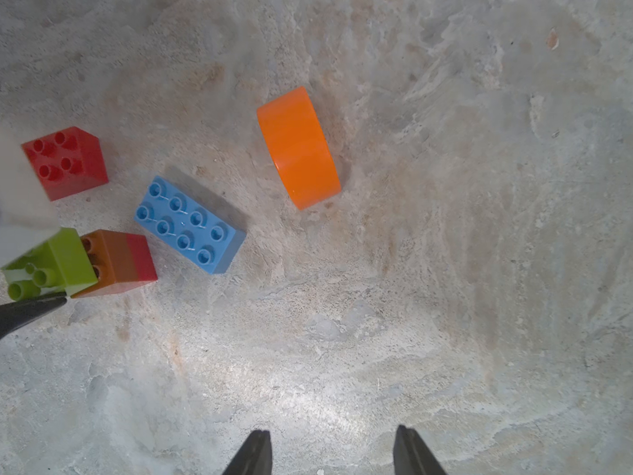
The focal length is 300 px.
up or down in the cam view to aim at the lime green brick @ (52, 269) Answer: up
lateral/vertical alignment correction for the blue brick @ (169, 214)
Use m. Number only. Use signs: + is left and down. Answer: [0.107, -0.029]
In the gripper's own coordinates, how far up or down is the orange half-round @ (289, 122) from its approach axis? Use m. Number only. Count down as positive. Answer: -0.080
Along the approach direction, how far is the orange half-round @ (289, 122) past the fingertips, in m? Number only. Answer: 0.123
